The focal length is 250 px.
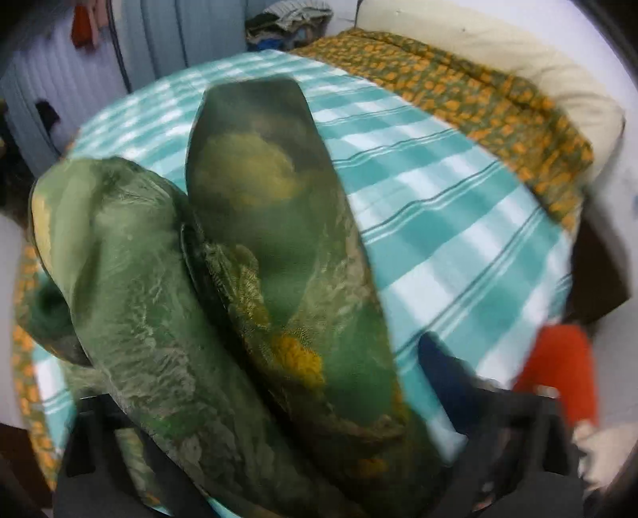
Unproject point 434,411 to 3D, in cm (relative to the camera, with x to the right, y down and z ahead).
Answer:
(13.9, 17.0, 23.1)

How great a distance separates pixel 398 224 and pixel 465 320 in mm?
182

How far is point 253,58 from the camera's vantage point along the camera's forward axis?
38.34 inches

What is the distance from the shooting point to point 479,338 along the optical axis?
27.6cm

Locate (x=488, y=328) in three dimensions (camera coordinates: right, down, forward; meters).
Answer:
(0.245, 0.089, 0.282)

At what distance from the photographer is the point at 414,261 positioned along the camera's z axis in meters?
0.339

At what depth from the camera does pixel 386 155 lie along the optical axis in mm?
483

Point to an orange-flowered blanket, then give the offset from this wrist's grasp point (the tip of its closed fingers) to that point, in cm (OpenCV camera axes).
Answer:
(478, 95), offset (58.8, -65.4, 45.3)

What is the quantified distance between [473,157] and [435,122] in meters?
0.180

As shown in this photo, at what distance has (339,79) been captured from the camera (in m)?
0.753

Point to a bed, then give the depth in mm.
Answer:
(458, 222), 382 mm

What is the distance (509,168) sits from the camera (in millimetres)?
492

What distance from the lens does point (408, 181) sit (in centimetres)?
43.9

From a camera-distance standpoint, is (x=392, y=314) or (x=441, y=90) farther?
(x=441, y=90)

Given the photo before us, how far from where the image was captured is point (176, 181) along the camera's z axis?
42.8 centimetres

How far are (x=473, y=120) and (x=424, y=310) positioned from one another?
2.351 ft

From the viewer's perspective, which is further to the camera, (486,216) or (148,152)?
(148,152)

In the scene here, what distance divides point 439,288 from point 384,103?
0.644m

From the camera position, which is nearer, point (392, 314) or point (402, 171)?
point (392, 314)
